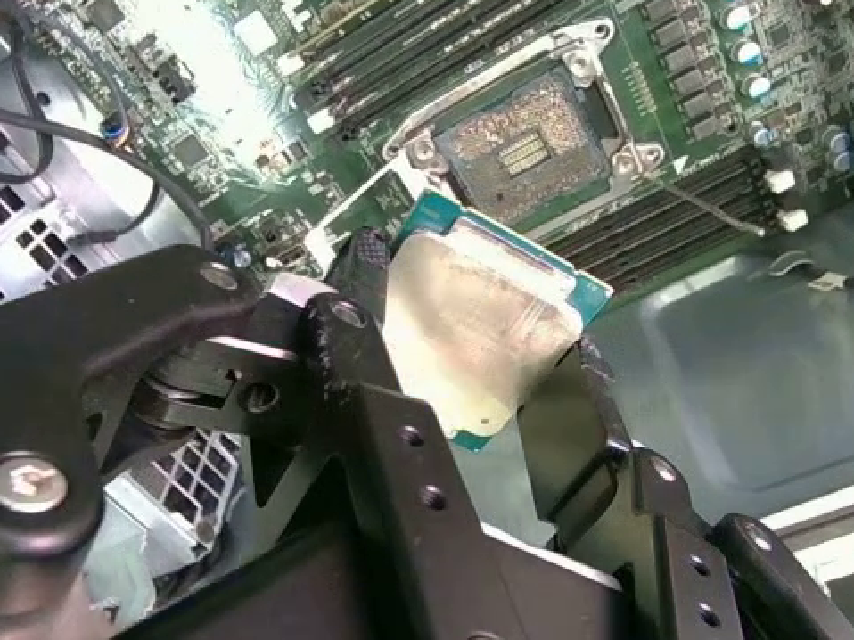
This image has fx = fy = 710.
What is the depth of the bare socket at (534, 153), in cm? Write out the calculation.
Physical size ≈ 7.6 cm
Edges: (487, 68), (573, 222)
Size in pixels = sqrt((573 - 487)^2 + (222 - 68)^2) = 176 px
Depth = focal length * physical size / size in pixels = 710 * 7.6 / 176 = 30.7 cm
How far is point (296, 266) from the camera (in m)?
0.33
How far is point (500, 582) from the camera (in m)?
0.07
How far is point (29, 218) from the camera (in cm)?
31.8
